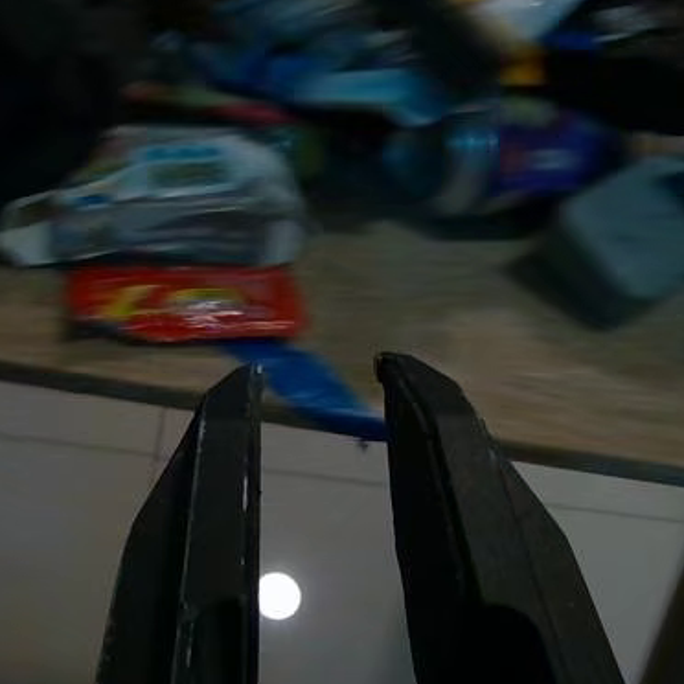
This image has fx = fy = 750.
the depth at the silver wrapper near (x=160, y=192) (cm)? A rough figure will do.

Around 25 cm.

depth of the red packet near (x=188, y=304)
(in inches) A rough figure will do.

9 in, roughly.

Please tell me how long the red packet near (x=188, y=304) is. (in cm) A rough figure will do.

Roughly 7 cm.

